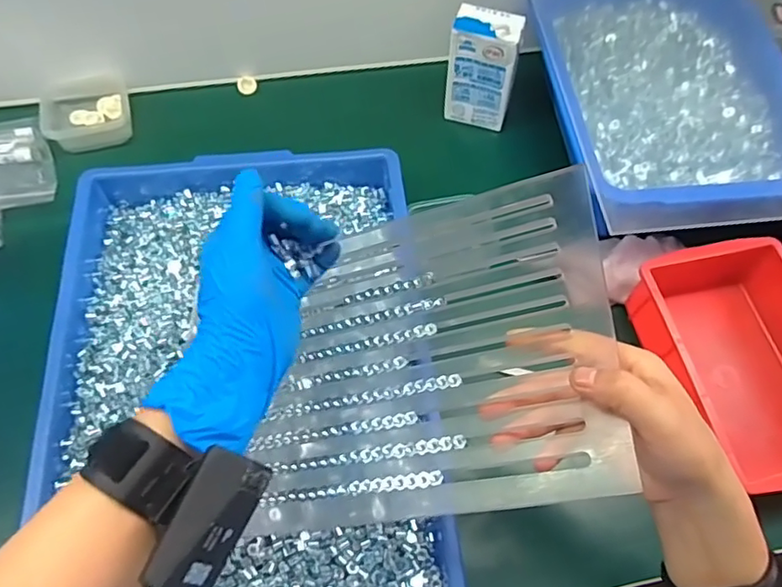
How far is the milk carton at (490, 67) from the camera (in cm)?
58.4
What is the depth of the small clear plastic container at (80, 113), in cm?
58.6
